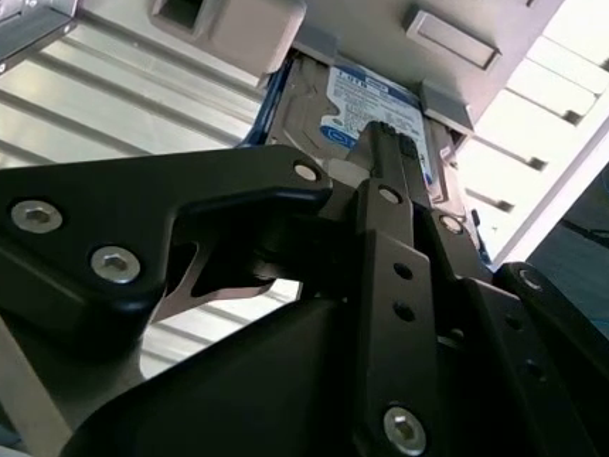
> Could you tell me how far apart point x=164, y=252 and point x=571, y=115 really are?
34.8 centimetres
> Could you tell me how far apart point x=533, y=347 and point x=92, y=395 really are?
6.4 centimetres
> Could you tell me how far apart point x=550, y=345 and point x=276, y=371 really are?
5.7 centimetres
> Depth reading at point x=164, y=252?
8.3 centimetres
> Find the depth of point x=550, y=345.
10.3 centimetres
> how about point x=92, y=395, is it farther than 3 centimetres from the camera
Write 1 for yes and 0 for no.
1
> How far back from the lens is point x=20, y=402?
7.6 centimetres
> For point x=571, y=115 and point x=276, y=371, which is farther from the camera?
point x=571, y=115
